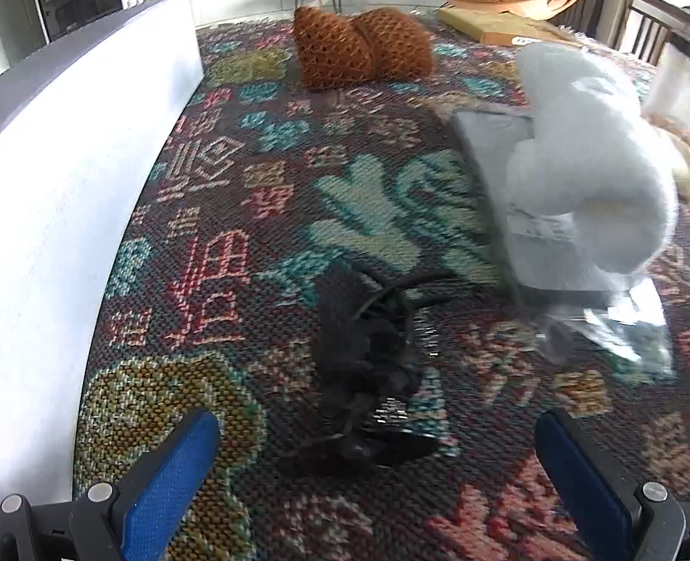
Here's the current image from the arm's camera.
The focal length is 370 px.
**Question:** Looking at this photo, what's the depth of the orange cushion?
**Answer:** 0.254 m

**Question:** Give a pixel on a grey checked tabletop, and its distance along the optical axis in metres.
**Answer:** I don't see a grey checked tabletop.

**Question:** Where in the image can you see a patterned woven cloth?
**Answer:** (249, 225)

